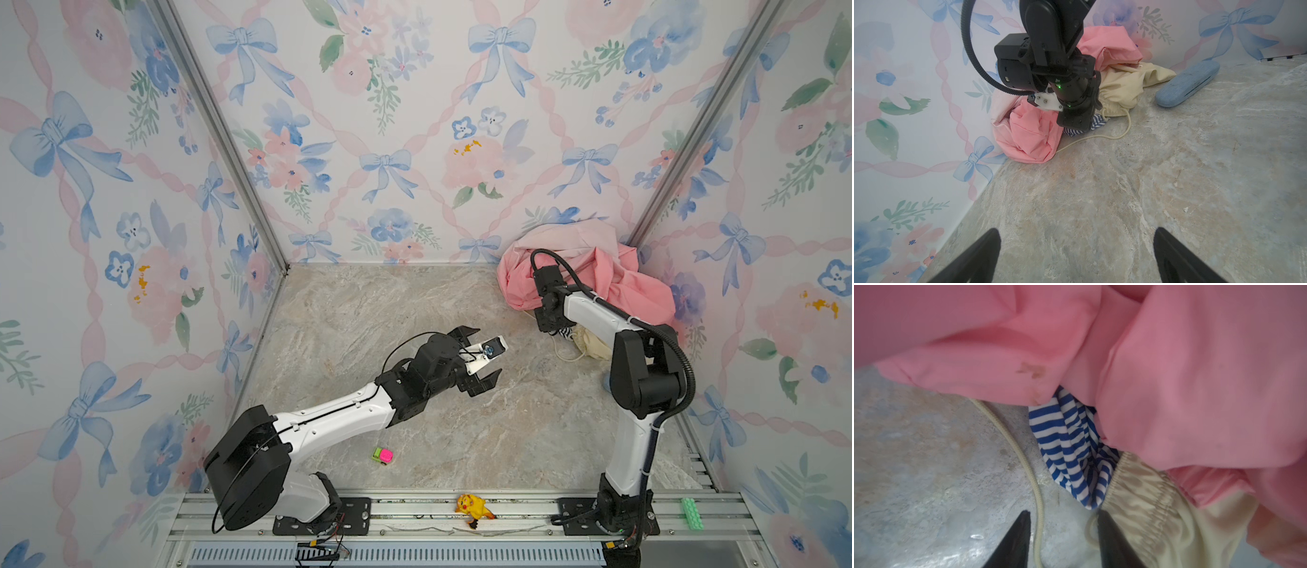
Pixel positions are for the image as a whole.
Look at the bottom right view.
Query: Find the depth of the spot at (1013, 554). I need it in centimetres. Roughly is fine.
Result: 6 cm
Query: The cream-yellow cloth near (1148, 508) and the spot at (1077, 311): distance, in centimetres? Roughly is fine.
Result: 13 cm
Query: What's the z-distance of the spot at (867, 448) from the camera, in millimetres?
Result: 94 mm
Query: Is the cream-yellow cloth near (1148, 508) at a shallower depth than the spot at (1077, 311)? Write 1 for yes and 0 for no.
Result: 0
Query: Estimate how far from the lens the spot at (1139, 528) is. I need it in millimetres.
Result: 129 mm
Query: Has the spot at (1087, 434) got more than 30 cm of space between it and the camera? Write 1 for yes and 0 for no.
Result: 0
